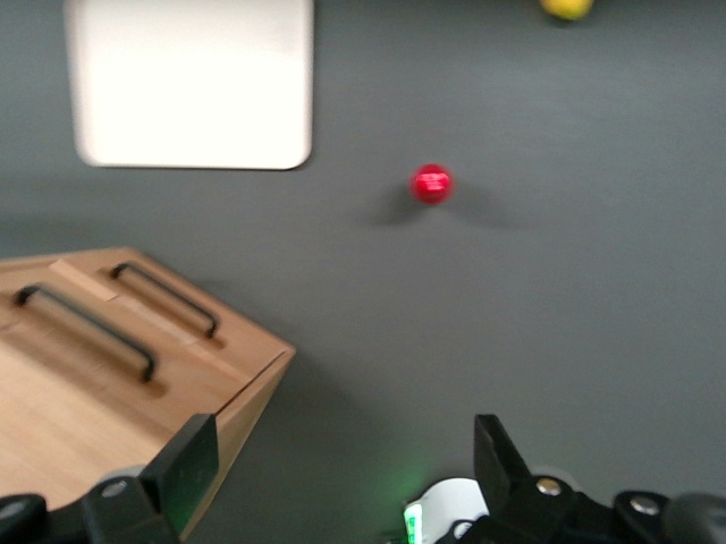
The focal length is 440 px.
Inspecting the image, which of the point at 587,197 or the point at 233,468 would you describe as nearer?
the point at 587,197

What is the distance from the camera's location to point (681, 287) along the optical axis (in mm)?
643

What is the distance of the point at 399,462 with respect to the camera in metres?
0.73

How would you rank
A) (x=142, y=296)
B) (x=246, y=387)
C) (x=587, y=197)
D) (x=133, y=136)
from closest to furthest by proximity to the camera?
(x=246, y=387)
(x=142, y=296)
(x=587, y=197)
(x=133, y=136)

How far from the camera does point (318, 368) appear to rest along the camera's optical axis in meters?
0.72

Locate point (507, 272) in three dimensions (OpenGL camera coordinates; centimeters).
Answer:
(21.2, 0.0, -66.5)

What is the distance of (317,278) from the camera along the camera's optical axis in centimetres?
69.8

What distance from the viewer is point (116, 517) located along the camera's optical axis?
8.9 centimetres

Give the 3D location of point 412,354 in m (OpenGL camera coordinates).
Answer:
(0.071, -0.131, -0.702)

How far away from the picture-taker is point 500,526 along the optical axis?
0.08m

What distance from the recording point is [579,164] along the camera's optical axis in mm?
631

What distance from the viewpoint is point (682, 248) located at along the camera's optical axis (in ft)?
2.08

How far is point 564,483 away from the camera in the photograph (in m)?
0.10

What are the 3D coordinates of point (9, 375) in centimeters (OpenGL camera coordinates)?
(-27.4, -7.9, -33.1)

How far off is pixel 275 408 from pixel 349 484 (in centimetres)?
18.5

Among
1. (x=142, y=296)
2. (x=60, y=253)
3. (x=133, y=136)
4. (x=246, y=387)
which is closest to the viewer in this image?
(x=246, y=387)

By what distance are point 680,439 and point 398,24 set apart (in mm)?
766

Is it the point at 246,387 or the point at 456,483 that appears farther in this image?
the point at 456,483

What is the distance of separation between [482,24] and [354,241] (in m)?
0.36

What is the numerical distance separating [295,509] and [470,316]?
0.46m

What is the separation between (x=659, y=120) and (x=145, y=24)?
770 millimetres

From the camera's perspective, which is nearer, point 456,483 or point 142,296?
point 142,296

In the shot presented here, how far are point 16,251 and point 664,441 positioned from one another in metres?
1.12
